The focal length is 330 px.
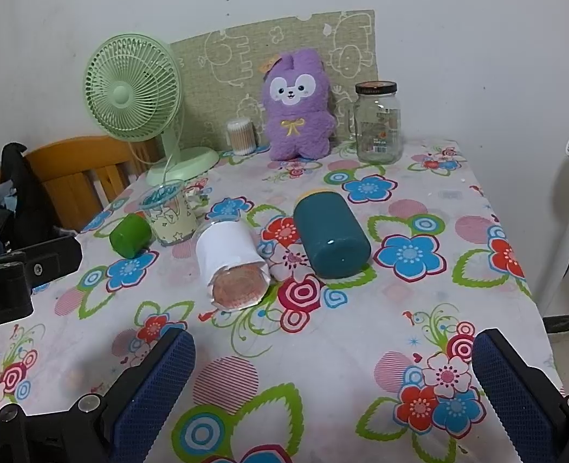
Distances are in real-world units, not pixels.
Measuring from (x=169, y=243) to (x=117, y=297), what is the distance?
0.359ft

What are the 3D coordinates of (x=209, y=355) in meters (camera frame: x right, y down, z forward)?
(-0.071, 0.113, 0.288)

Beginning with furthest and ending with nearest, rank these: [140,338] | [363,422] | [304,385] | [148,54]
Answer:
[148,54], [140,338], [304,385], [363,422]

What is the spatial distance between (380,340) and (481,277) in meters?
0.133

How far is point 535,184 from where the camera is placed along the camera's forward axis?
2.067 ft

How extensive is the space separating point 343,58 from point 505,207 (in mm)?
521

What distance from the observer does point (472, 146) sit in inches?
24.99

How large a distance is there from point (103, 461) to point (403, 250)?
1.163ft

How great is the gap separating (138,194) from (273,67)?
1.248 feet

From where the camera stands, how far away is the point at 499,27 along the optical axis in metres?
0.477

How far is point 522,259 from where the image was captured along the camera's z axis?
745 millimetres

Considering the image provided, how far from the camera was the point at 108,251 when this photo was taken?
0.488 metres

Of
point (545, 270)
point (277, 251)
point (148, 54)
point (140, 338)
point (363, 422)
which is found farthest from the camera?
point (545, 270)

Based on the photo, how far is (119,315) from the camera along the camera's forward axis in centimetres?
35.6

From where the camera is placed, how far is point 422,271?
32.5 cm

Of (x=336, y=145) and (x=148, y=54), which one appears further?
(x=336, y=145)

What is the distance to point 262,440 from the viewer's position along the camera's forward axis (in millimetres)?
211

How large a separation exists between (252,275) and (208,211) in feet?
0.792

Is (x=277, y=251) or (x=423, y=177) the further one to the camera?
(x=423, y=177)

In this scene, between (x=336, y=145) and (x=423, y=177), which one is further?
(x=336, y=145)

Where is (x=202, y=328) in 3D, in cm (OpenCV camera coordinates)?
(-8.3, 9.6, 31.8)

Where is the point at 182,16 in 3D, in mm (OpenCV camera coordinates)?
(-248, -482, 619)

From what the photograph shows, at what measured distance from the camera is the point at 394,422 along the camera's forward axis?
0.201 m
